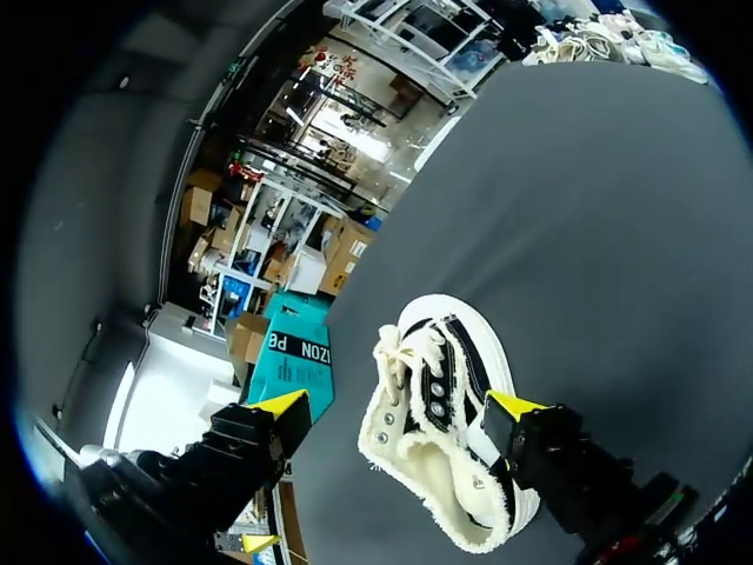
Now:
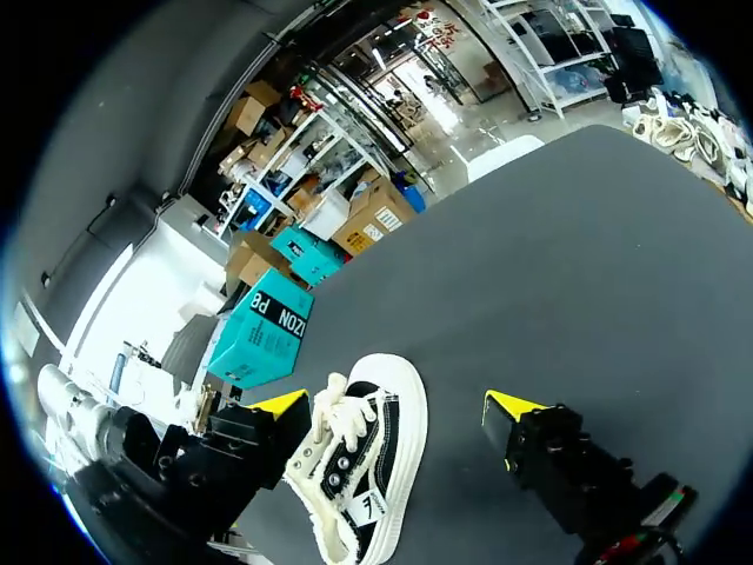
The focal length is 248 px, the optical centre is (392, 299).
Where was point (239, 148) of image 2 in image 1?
[201, 240]
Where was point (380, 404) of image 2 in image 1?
[443, 326]
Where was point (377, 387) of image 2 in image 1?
[431, 318]
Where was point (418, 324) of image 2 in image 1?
[438, 273]
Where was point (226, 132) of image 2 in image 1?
[183, 229]
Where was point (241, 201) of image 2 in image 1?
[221, 291]
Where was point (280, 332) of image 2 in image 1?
[307, 363]
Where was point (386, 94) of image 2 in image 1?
[314, 147]
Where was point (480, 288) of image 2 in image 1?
[475, 217]
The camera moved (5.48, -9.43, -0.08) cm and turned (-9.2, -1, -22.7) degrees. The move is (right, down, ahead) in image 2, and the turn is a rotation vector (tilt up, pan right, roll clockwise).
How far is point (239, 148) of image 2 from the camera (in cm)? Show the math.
In image 1: (201, 240)
Lens distortion: too large to triangulate
Estimated depth ≈ 189.9 cm
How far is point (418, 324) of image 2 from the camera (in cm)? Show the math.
In image 1: (438, 273)
Lens distortion: small
Without the rotation = (438, 273) rotated by (9.2, 1, 22.7) degrees = (458, 254)
Parallax in y = 254 − 324 = -70 px
Pixels from centre = 254 − 299 = -45 px
Depth = (focal length × move down − pixels from centre × move ahead) ÷ parallax = (248 × (-9.43) − (-45) × (-0.08)) ÷ (-70) = (-2338.64 − 3.6) ÷ (-70) = -2342.24 ÷ (-70) = 33.5 cm
